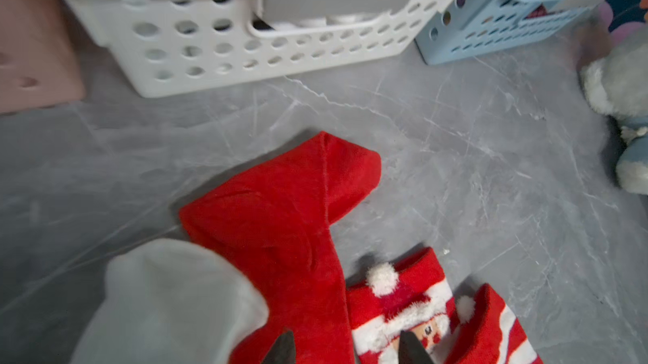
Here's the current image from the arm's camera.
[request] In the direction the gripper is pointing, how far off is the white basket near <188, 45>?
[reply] Close to 3.1 in.
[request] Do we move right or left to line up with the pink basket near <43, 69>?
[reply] It's left for the pink basket near <43, 69>.
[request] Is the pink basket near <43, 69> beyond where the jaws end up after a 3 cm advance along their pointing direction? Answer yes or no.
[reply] yes
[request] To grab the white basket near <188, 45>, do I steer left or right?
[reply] Left, as far as I can tell.
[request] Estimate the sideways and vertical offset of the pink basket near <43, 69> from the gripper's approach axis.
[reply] To line the gripper up with the pink basket near <43, 69> in its own frame, it should move 5.1 in to the left and 3.2 in up.
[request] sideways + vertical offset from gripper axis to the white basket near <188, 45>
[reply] It's 3.0 in to the left and 3.5 in up.
